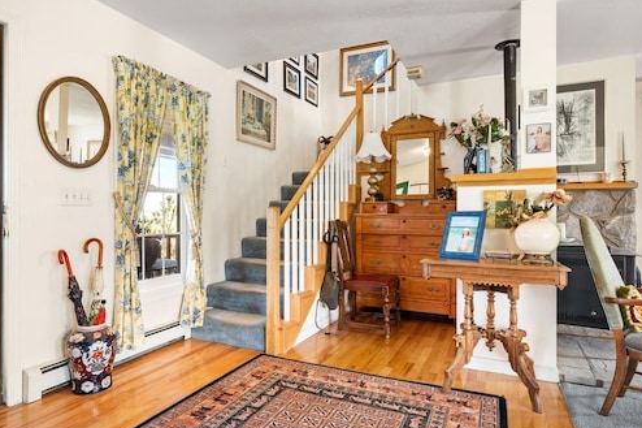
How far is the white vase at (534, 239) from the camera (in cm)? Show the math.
Endpoints: (513, 236), (560, 236)
Actual size ≈ 28.0 cm
Size in pixels = 560 - 513 = 47 px
Focal length ≈ 380 px
Distance from the camera = focal length * actual size / size in pixels = 380 * 28.0 / 47 = 226.4 cm
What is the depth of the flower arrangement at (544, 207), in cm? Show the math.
Endpoints: (509, 223), (571, 197)
Actual size ≈ 42.1 cm
Size in pixels = sqrt((571 - 509)^2 + (223 - 197)^2) = 67 px
Distance from the camera = focal length * actual size / size in pixels = 380 * 42.1 / 67 = 238.8 cm
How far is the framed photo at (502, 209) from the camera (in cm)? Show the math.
Endpoints: (482, 197), (527, 197)
Actual size ≈ 31.5 cm
Size in pixels = 527 - 482 = 45 px
Distance from the camera = focal length * actual size / size in pixels = 380 * 31.5 / 45 = 266.0 cm
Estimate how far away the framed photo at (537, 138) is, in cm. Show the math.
Endpoints: (539, 123), (539, 153)
Actual size ≈ 20.7 cm
Size in pixels = 153 - 123 = 30 px
Distance from the camera = focal length * actual size / size in pixels = 380 * 20.7 / 30 = 262.2 cm
